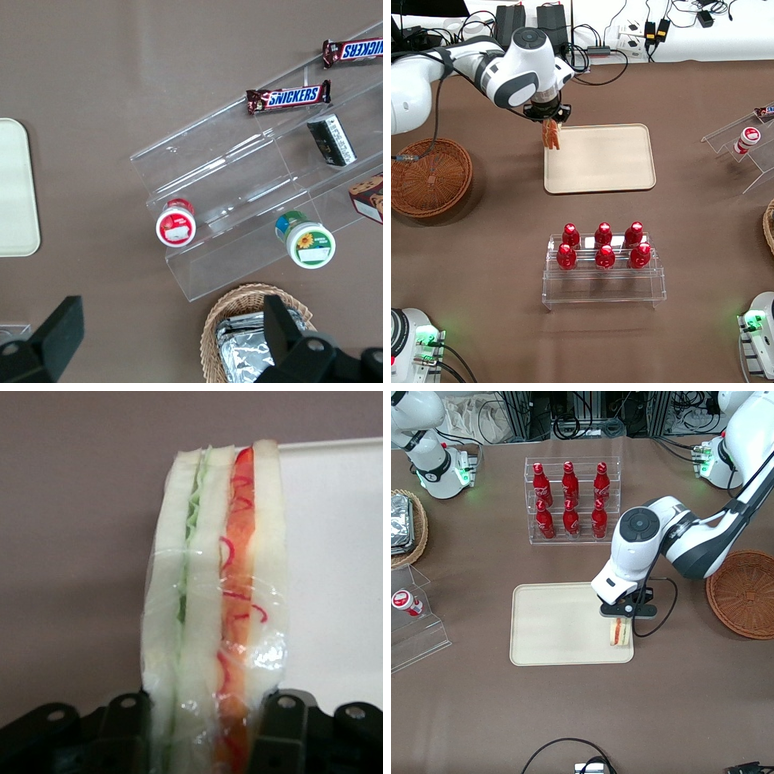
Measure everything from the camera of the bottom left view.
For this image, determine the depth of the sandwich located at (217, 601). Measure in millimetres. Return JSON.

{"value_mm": 131}

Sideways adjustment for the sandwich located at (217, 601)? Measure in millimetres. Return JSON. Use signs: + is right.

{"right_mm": 3}

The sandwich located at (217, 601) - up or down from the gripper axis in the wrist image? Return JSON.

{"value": "up"}

